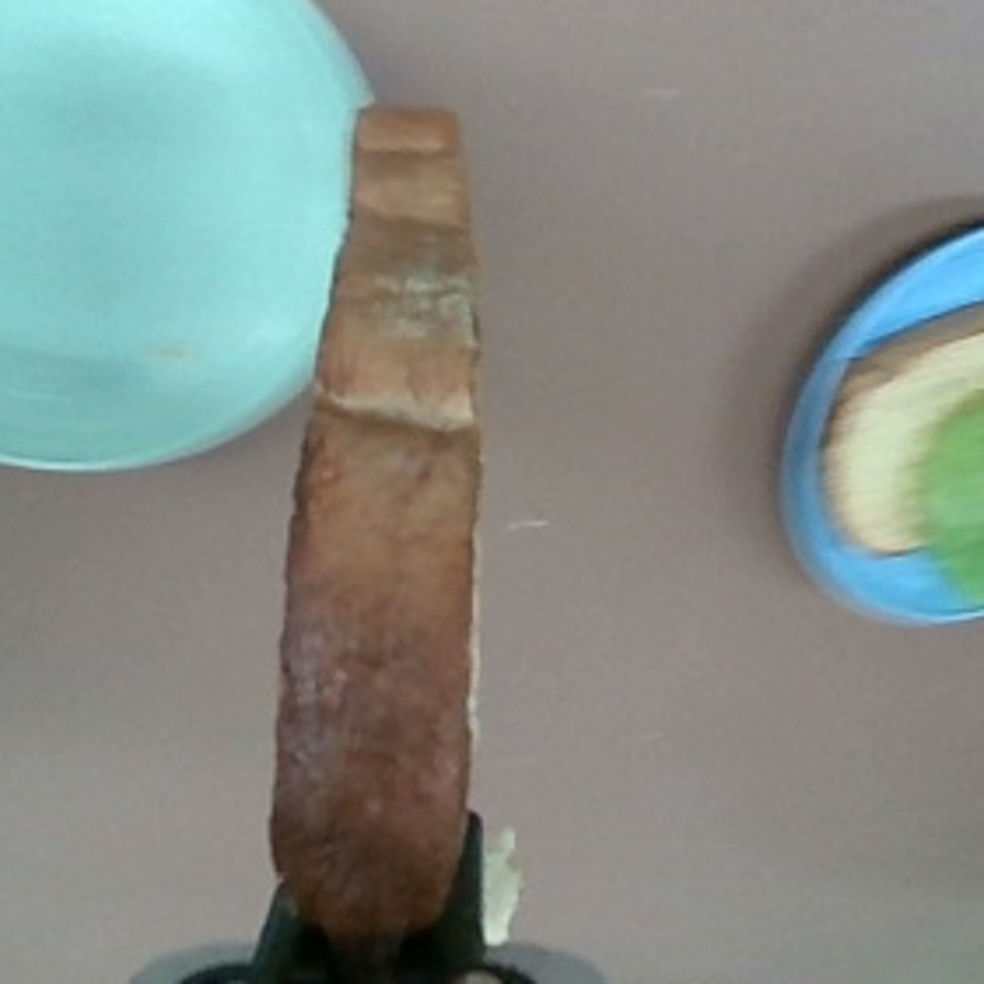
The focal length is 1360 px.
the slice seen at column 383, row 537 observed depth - 13.4 centimetres
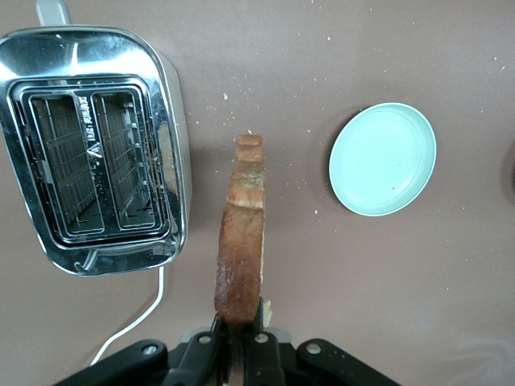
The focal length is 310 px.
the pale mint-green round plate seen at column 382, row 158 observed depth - 55.1 centimetres
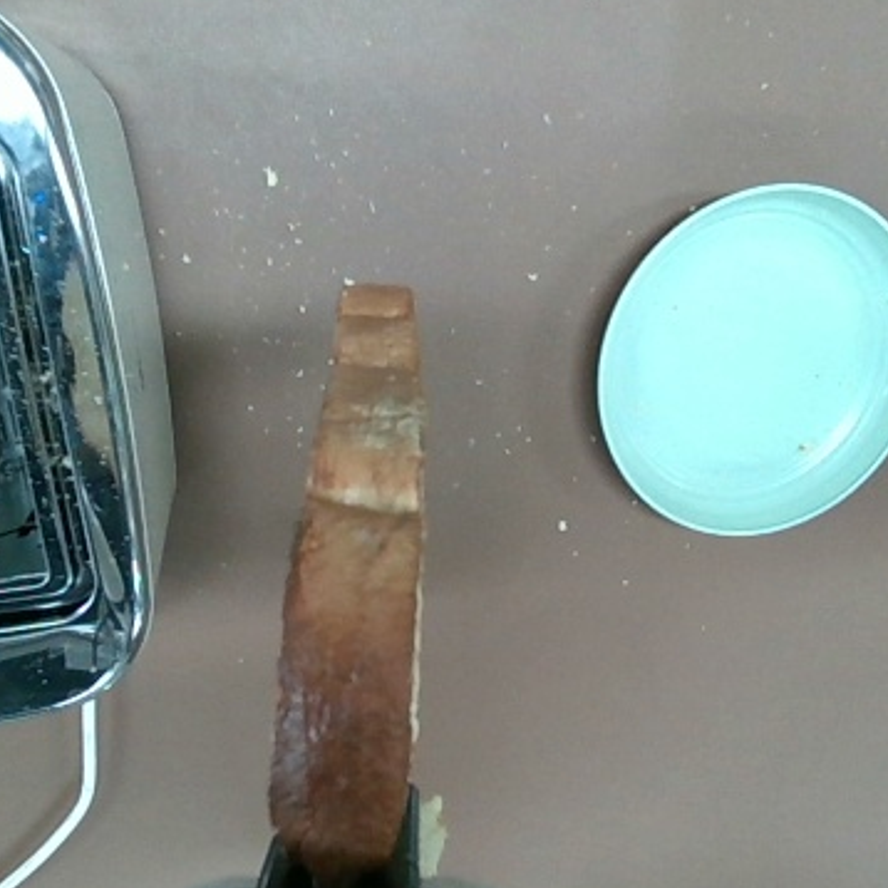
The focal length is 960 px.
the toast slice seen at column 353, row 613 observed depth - 13.1 centimetres
